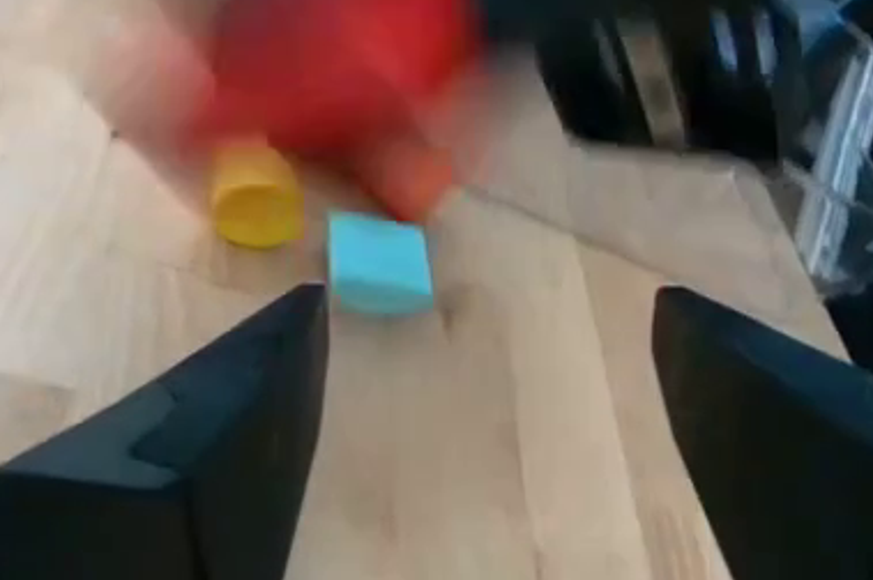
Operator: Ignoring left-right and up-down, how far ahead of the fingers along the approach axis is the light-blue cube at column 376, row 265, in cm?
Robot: 12.7 cm
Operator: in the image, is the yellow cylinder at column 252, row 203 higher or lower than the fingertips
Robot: higher
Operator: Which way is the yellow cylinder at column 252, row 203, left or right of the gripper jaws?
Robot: left
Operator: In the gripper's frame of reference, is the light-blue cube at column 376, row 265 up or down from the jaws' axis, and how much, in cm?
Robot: down 4.9 cm
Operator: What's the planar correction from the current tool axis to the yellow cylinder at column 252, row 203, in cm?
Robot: left 6.3 cm, down 2.6 cm
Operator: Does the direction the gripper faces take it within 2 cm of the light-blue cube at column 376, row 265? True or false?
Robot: false
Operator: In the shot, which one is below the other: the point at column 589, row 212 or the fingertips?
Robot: the fingertips
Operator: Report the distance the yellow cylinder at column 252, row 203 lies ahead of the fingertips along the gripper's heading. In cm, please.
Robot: 12.3 cm
